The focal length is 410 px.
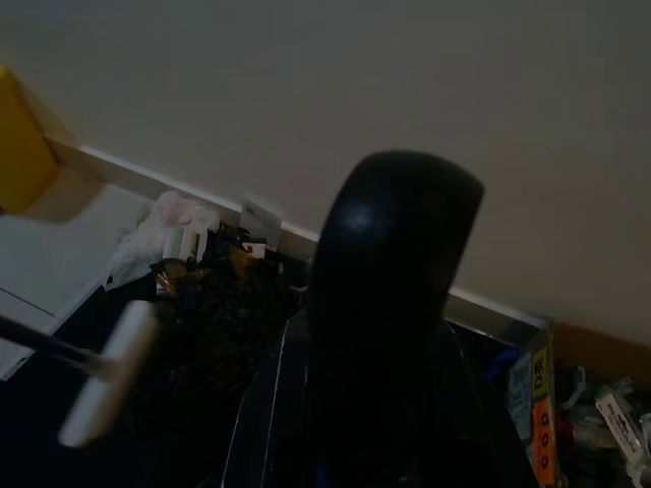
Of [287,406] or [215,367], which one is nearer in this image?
[287,406]

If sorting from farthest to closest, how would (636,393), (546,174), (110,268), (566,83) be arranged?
(110,268) > (636,393) > (546,174) > (566,83)

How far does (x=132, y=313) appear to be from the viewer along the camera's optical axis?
46.3 cm

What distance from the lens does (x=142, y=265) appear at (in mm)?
754

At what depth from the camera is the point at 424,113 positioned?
46.3cm

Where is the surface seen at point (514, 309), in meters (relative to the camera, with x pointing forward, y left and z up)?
(0.651, -0.301, -0.112)

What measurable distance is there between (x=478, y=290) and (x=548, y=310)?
4.05 inches

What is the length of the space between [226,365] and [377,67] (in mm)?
475

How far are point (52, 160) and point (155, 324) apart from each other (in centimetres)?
63.6

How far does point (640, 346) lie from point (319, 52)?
568 millimetres

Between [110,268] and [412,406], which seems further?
[110,268]

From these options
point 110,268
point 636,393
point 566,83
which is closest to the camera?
point 566,83

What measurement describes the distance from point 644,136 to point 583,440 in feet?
1.258

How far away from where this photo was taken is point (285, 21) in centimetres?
45.2

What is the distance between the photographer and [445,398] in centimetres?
6.8

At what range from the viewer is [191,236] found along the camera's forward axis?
76.4 cm

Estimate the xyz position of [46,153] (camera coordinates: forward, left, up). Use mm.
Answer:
(877, 585, 181)

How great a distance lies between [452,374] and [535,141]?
1.421 ft

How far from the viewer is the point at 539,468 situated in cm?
48.4

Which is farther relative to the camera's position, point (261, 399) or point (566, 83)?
point (566, 83)

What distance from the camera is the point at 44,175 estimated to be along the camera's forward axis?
2.893ft

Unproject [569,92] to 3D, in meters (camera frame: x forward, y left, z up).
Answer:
(0.384, -0.229, 0.137)

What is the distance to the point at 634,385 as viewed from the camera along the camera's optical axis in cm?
59.7
